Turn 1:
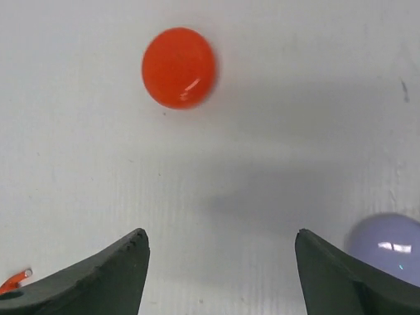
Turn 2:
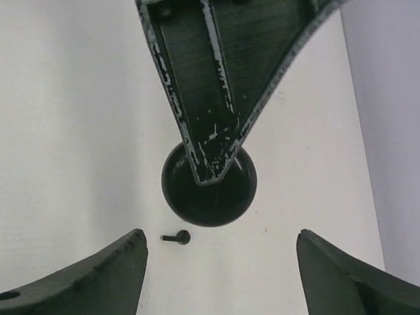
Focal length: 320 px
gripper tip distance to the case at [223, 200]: 0.022 m
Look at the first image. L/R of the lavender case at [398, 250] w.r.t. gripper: right
